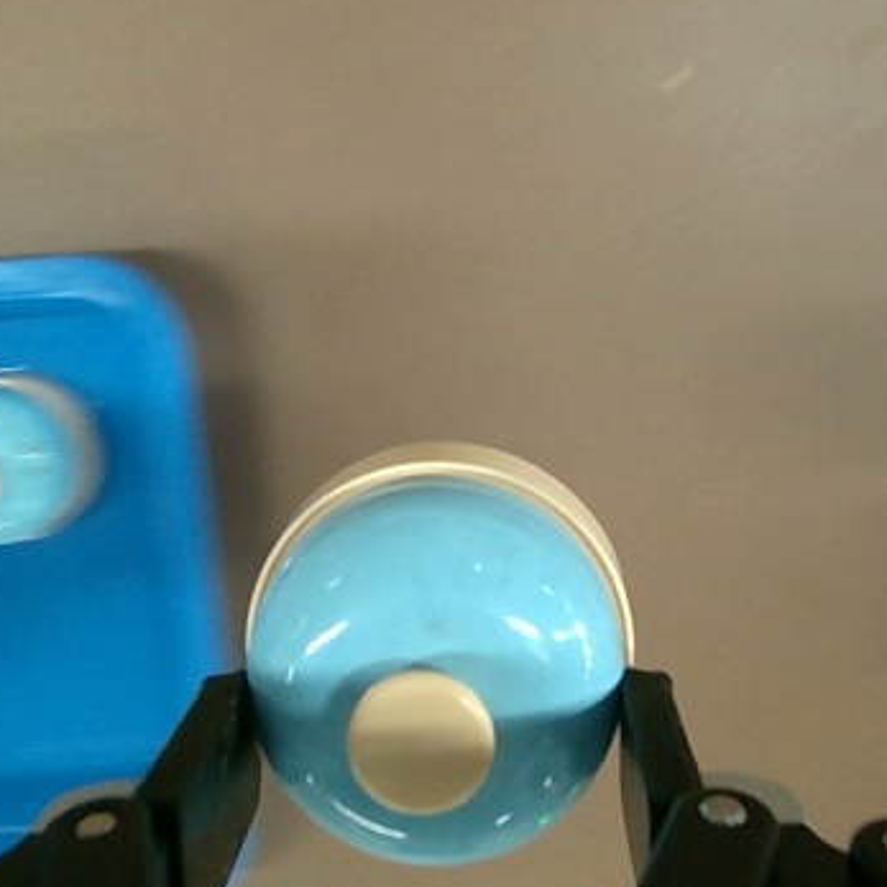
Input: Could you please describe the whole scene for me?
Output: Two black gripper fingers hold a glossy light blue dome with a cream rim and a round cream centre above a plain brownish surface. On the left is part of a bright blue tray with rounded corners, and a similar light blue round object sits inside it.
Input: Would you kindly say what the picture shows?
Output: The picture shows a black gripper holding a shiny light blue dome-shaped object with a cream rim and a round cream centre, next to a blue tray.
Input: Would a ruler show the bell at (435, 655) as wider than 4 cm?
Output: Yes.
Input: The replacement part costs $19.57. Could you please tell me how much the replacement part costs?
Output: $19.57
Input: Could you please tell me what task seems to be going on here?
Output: A gripper seems to be moving a light blue dome-shaped object near a blue tray that already holds a similar one.
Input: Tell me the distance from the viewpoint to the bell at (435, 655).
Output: Around 14 cm.
